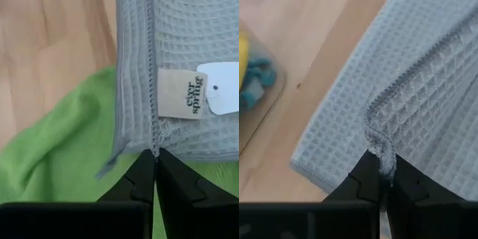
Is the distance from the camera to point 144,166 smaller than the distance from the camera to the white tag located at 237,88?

yes

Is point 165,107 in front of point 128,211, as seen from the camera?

no

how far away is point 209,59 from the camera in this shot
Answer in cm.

15.0 centimetres

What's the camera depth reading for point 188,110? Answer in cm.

13.7 centimetres

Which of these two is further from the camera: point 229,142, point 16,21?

point 16,21

